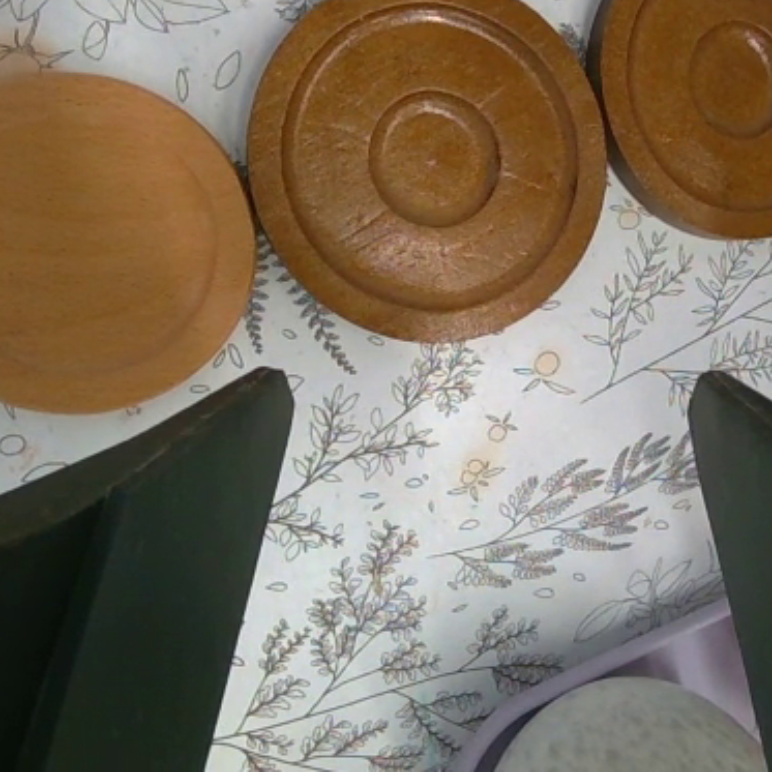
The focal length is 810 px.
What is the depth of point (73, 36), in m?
0.21
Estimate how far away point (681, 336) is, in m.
0.28
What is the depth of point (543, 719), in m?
0.24
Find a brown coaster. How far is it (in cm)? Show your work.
Pixel: (69, 232)
Edge pixels: (66, 75), (66, 410)
Apparent span = 410 - 75 = 335 px
True span ~ 8.8 cm
Distance from the camera = focal length * true span / apparent span = 810 * 8.8 / 335 = 21.3 cm
